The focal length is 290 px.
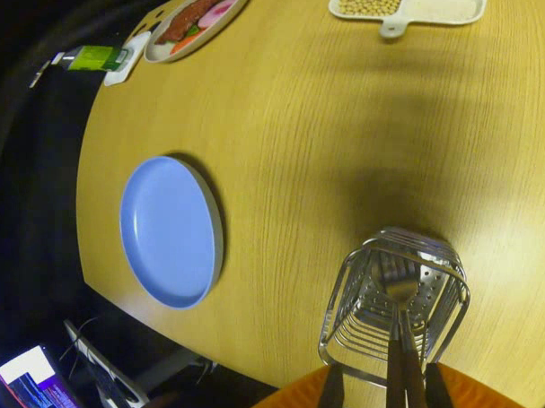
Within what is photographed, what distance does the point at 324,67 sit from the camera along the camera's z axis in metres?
0.277

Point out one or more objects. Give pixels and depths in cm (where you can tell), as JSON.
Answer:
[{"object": "wire cutlery holder", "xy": [386, 308]}, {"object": "wooden table", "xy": [522, 192], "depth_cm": 17.8}]

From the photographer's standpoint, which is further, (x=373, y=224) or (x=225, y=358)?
(x=225, y=358)

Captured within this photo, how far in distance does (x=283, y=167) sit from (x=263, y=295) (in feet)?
0.536

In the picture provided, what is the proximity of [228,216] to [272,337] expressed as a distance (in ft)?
0.565

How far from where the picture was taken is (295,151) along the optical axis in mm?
293

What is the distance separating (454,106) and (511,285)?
193 mm

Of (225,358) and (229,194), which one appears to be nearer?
(229,194)

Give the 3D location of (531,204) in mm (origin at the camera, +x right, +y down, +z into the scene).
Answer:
(206, -11, 172)

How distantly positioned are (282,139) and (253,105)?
6.6 cm

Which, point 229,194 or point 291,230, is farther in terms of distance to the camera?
point 229,194

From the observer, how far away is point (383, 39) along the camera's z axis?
0.243 meters

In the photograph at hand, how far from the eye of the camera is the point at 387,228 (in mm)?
244

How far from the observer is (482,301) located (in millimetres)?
195

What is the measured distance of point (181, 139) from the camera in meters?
0.386

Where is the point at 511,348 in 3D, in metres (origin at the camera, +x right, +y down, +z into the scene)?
(0.215, 0.154, 0.174)

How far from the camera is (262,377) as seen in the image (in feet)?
1.136

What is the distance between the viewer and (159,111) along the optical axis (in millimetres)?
421
